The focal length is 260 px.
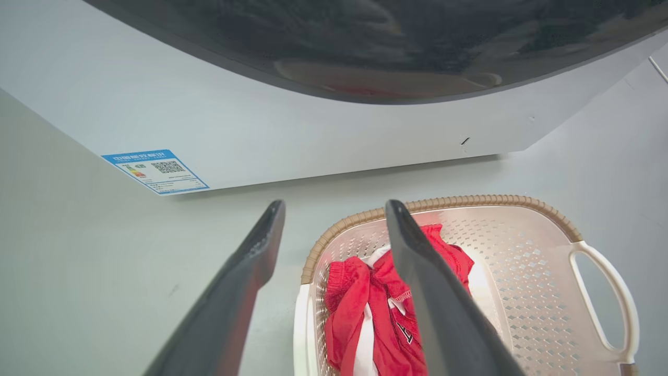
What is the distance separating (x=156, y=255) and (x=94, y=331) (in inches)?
4.22

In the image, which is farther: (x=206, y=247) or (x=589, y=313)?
(x=206, y=247)

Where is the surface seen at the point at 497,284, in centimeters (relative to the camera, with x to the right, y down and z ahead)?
(20.1, 10.4, 31.0)

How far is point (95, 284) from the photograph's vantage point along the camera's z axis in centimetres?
30.7

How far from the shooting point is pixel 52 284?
11.78 inches

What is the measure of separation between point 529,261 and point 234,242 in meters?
0.358

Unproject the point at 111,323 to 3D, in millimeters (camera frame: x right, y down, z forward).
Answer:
(-268, 149, 295)

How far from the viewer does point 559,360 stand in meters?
0.236

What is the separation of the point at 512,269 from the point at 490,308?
2.40 inches

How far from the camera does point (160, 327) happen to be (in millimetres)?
300

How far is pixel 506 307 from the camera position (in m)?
0.298

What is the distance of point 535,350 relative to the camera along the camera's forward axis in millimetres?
259

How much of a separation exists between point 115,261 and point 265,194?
209 mm

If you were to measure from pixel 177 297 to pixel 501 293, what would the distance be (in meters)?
0.398

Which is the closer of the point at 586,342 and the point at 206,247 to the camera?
the point at 586,342

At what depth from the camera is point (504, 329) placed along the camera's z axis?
0.298 m

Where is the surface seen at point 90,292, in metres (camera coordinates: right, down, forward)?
(-0.303, 0.115, 0.303)

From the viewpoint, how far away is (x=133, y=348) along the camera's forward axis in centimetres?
28.8

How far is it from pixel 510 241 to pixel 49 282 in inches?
22.04

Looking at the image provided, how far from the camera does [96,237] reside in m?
0.327
